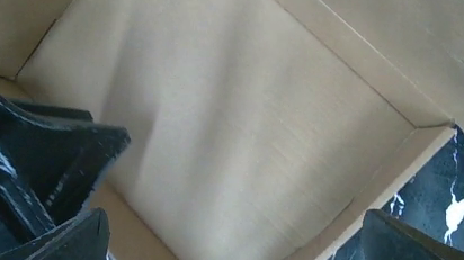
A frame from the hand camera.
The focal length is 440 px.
From the hand's current position, the box at pixel (287, 44) is to the right.
The along-axis distance from the fingertips to the box at pixel (287, 44) works out to 6.8 inches.
